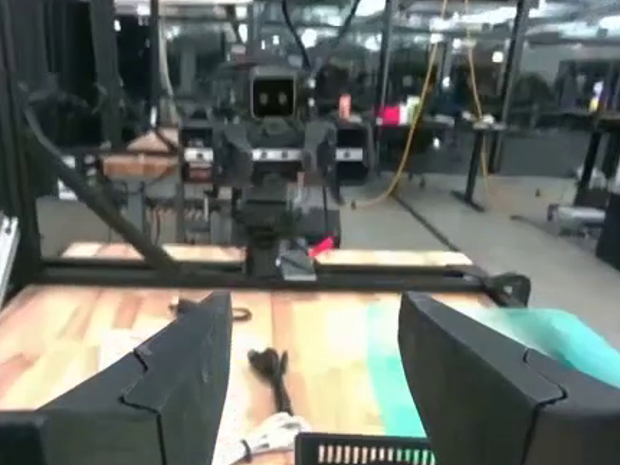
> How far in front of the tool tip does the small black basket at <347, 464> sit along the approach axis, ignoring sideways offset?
roughly 19 cm
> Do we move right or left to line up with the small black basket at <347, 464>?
right
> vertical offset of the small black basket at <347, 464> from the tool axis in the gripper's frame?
down: 24 cm
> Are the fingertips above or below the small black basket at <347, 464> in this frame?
above
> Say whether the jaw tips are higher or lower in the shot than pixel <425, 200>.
lower
